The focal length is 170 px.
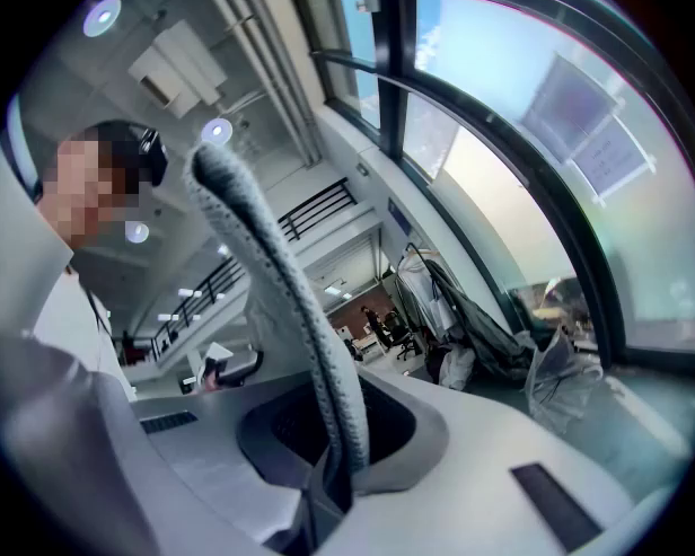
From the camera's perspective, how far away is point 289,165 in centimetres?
374.4

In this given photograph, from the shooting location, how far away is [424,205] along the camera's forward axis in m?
1.645

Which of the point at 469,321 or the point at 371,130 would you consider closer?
the point at 469,321

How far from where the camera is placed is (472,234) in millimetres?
1394

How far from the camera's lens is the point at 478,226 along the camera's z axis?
1.252 metres

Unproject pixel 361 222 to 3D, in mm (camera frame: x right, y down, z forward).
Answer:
(247, -976, 2918)

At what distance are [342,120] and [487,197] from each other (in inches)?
100.75

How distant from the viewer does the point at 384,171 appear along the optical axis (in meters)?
1.816

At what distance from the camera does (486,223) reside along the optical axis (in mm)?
1150

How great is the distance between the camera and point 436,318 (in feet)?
4.759

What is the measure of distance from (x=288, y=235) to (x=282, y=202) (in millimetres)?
956

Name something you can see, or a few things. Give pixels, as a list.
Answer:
- dust bag (284, 316)

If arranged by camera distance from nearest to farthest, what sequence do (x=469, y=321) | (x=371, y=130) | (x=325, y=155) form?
(x=469, y=321) → (x=371, y=130) → (x=325, y=155)

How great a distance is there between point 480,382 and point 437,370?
447mm

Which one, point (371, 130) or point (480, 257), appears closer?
point (480, 257)

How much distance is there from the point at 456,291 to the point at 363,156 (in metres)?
1.938

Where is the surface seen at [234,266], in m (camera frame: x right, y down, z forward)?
(-2.578, -0.255, 3.478)

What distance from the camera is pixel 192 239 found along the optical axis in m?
3.908
